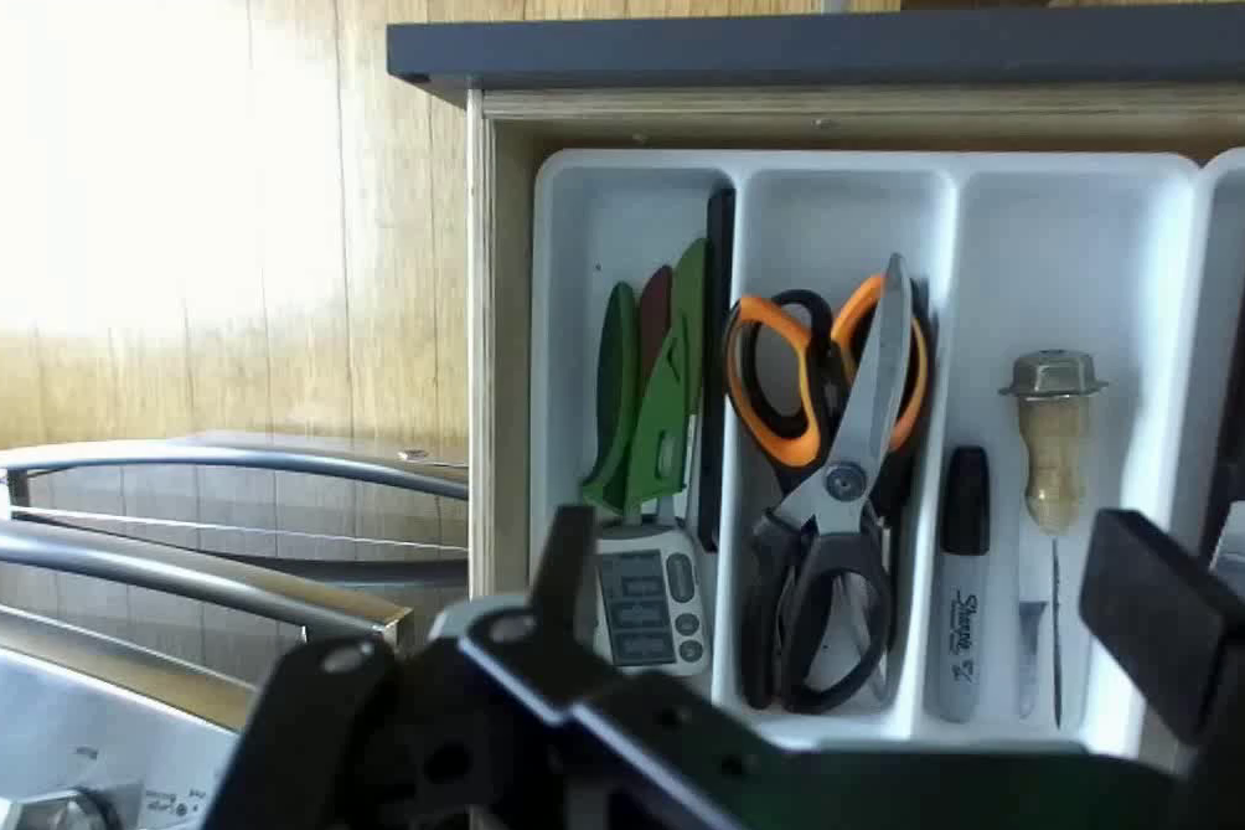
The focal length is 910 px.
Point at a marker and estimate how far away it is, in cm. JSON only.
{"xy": [962, 525], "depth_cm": 43.4}
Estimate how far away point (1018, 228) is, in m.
0.414
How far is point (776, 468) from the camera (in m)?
0.427
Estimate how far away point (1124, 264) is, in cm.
40.7
